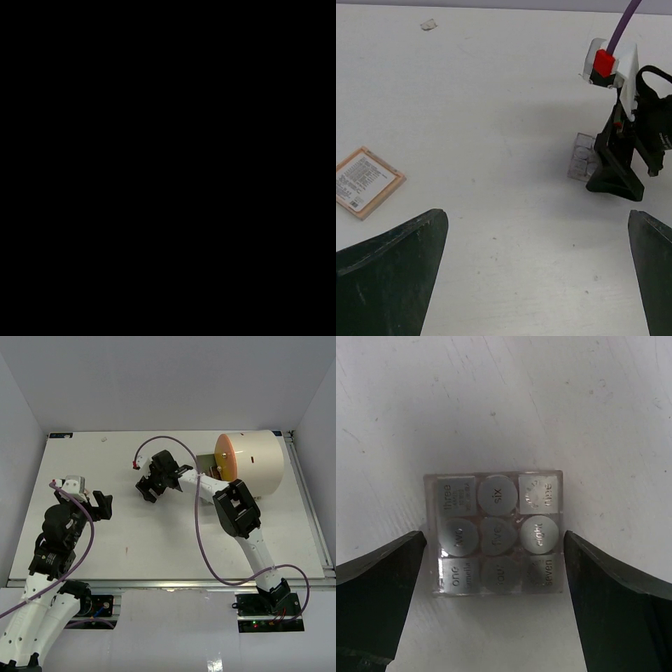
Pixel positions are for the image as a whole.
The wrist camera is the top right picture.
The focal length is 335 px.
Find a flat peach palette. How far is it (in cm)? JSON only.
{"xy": [360, 182], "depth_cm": 38.8}
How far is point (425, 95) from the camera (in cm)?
47.9
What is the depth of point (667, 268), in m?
0.101
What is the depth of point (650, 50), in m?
0.609
